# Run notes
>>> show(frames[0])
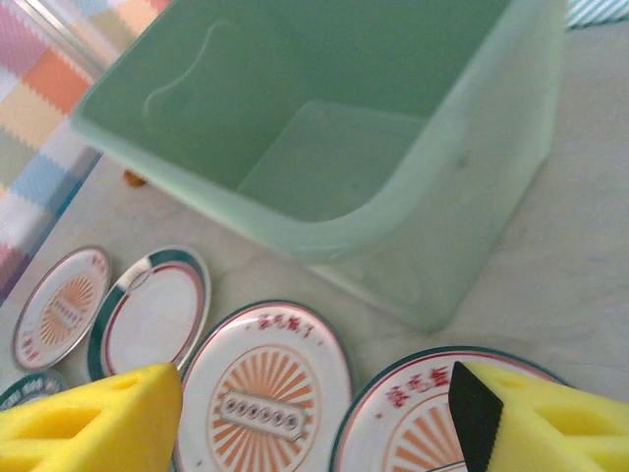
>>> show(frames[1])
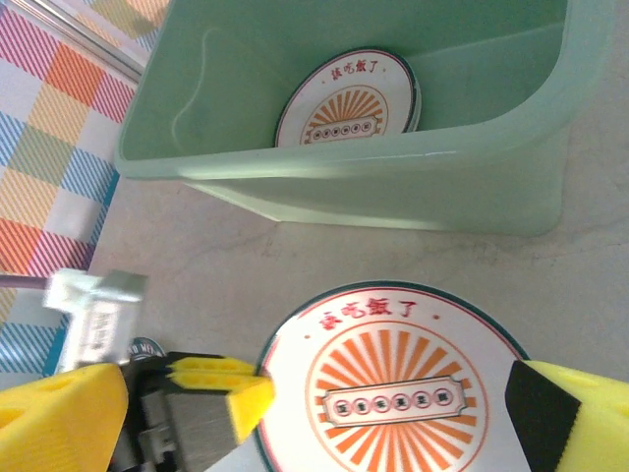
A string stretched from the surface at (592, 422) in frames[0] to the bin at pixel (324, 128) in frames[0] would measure 0.44 metres.
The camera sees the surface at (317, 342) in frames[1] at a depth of 0.25 metres.
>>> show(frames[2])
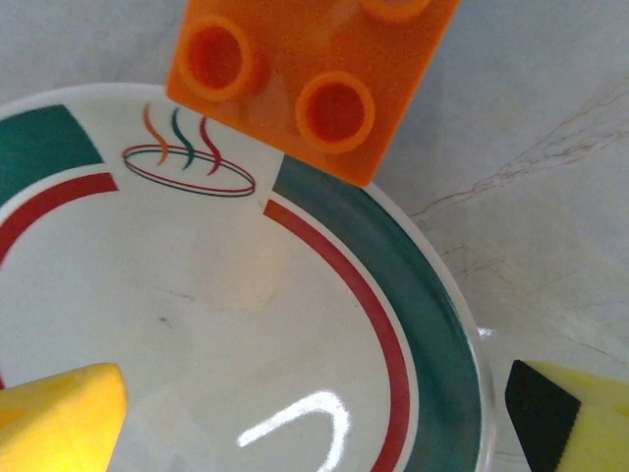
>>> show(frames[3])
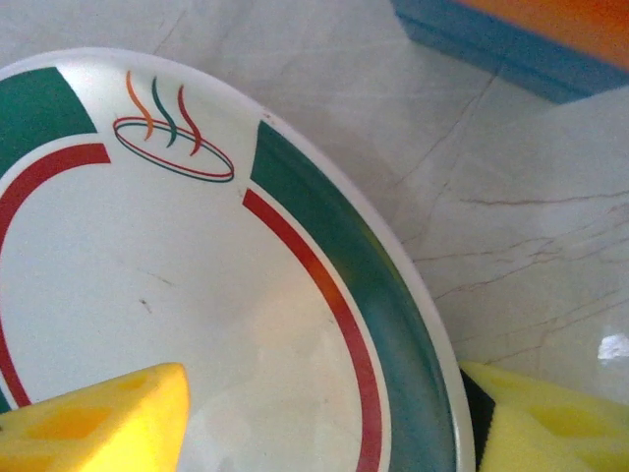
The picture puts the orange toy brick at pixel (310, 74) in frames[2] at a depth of 0.05 metres.
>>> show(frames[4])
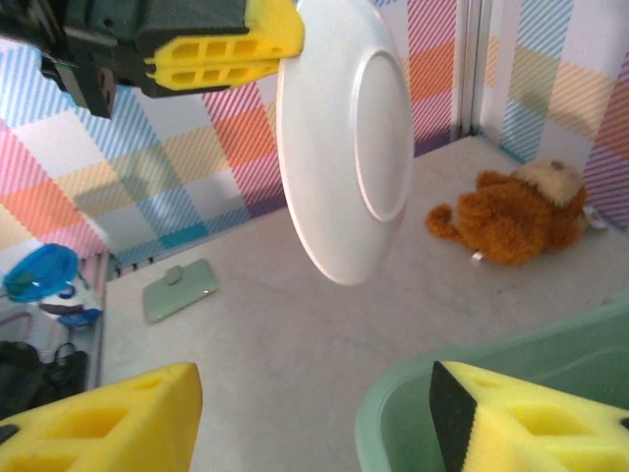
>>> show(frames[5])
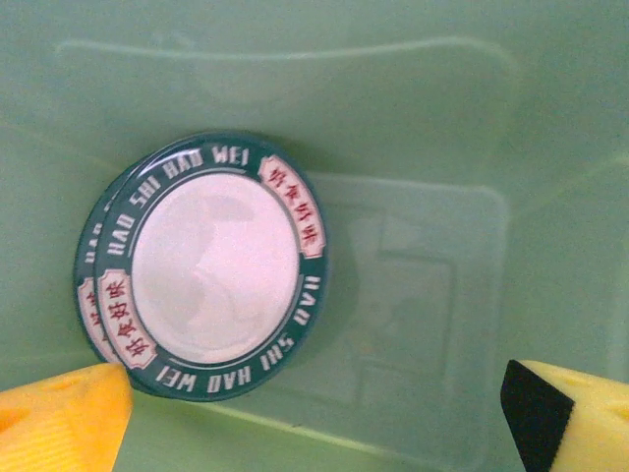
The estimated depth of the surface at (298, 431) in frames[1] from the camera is 0.25 metres.
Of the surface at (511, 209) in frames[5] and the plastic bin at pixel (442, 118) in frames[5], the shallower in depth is the plastic bin at pixel (442, 118) in frames[5].
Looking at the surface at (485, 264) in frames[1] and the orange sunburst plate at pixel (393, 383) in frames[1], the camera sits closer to the orange sunburst plate at pixel (393, 383) in frames[1].
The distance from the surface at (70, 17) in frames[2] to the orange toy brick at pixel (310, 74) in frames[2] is 0.09 metres.
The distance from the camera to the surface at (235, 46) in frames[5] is 0.18 metres.
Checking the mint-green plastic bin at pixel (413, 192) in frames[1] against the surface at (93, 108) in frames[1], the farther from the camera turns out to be the surface at (93, 108) in frames[1].
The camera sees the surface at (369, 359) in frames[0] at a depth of 0.31 metres.
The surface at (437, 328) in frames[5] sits 0.27 metres from the camera.
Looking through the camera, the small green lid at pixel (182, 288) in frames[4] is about 0.58 metres away.
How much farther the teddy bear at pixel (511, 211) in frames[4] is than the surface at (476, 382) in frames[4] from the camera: 0.38 metres.
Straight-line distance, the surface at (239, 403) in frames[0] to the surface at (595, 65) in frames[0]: 0.44 metres.
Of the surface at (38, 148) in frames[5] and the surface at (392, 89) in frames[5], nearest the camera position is the surface at (392, 89) in frames[5].
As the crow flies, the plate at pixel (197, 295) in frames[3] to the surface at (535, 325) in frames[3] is 0.08 metres.
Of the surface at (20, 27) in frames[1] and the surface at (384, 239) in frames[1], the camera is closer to the surface at (384, 239) in frames[1].
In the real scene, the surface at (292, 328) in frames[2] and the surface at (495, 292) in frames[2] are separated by 0.06 metres, point to point.
